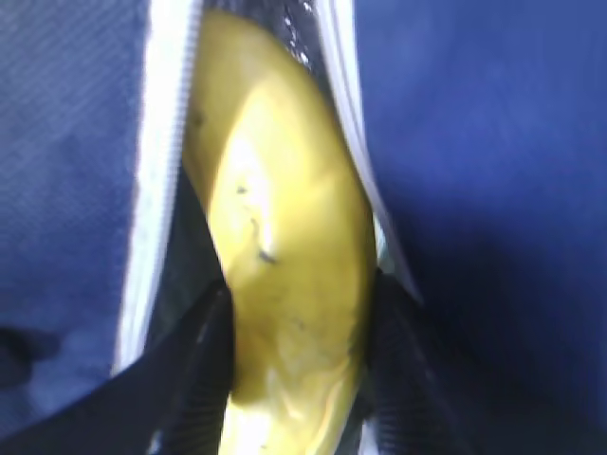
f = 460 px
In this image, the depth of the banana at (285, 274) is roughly 4 inches.
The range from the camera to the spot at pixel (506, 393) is 3 inches.
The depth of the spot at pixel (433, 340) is 3 inches.
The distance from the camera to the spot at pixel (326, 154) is 4 inches.
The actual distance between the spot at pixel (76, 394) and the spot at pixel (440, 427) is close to 4 inches.
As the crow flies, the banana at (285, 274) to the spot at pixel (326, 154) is 1 inch.
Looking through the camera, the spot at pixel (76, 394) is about 5 inches away.
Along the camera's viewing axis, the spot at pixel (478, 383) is 3 inches out.
